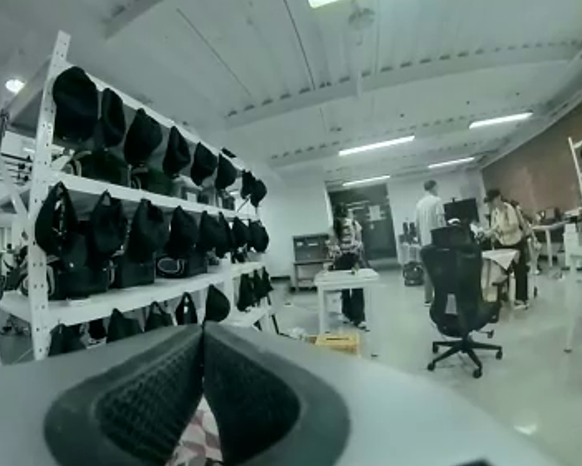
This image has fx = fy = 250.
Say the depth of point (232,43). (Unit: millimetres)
1771 mm

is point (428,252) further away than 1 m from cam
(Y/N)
Y

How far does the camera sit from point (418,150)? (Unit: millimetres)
4758 mm

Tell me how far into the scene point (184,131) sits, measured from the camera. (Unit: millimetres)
1221 mm

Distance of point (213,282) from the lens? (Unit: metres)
1.375 m

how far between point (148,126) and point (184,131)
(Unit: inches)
17.2 in

